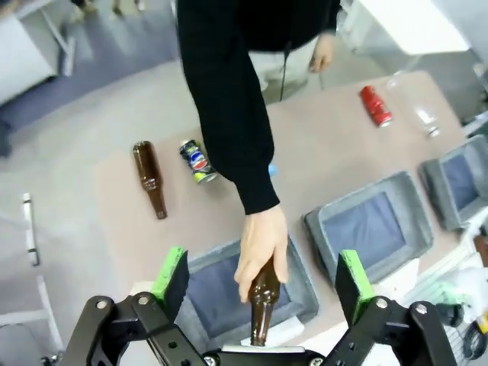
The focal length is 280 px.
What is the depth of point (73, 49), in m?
1.92
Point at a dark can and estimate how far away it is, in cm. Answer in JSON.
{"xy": [191, 152], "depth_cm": 64.4}
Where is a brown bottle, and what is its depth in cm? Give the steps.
Pixel: (146, 160)
Edges: (141, 183), (162, 177)
Apparent size = √((162 − 141)² + (183 − 177)²) = 22 px
Actual size ≈ 5.1 cm
Distance = focal length × actual size ÷ apparent size = 280 × 5.1 ÷ 22 = 64.9 cm
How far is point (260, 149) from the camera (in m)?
0.41
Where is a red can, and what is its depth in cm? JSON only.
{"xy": [380, 114], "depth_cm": 70.9}
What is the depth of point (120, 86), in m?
1.80
